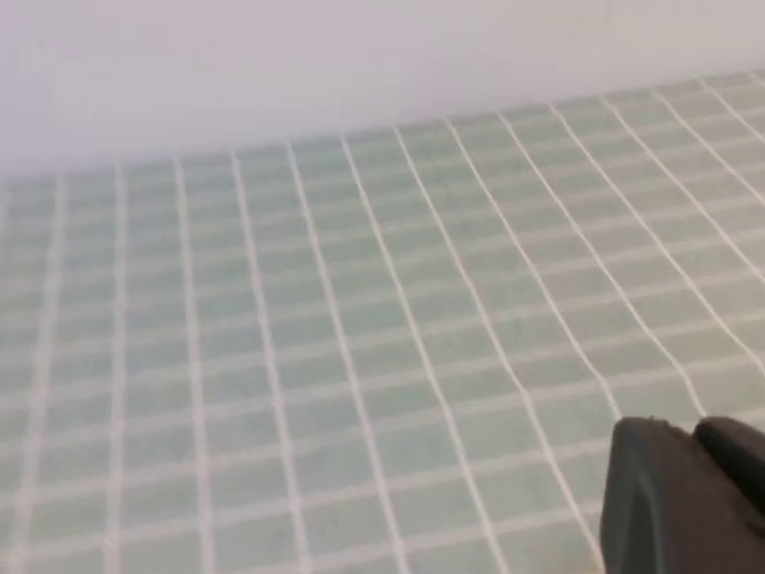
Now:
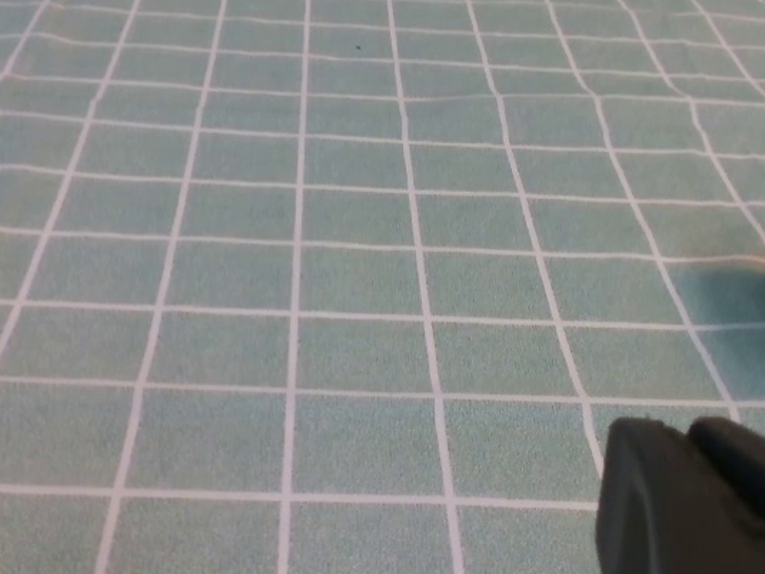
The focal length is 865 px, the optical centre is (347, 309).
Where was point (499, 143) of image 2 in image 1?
[373, 477]
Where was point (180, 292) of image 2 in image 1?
out of view
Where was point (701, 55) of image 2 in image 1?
[530, 316]
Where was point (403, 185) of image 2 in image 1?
[299, 555]
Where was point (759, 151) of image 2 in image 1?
[587, 432]
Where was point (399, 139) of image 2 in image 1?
[289, 495]
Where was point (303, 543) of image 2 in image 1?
out of view
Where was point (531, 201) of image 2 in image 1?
[407, 546]
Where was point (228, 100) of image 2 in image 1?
[135, 483]
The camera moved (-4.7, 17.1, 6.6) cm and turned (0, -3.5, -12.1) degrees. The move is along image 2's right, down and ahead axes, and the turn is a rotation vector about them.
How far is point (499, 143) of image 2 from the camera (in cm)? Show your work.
Same point in image 1: (373, 477)
Lens distortion: small
Without the rotation = (373, 477) rotated by (0, 3.5, 12.1) degrees = (390, 485)
Shift in y = 485 − 143 = 342 px
Pixels from centre = 485 − 309 = 176 px
Depth = (focal length × move down − pixels from centre × move ahead) ÷ shift = (865 × 17.1 − 176 × 6.6) ÷ 342 = (14791.5 − 1161.6) ÷ 342 = 13629.9 ÷ 342 = 39.9 cm
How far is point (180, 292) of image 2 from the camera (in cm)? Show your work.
Same point in image 1: out of view, so can't triangulate
Depth ≈ 31.1 cm
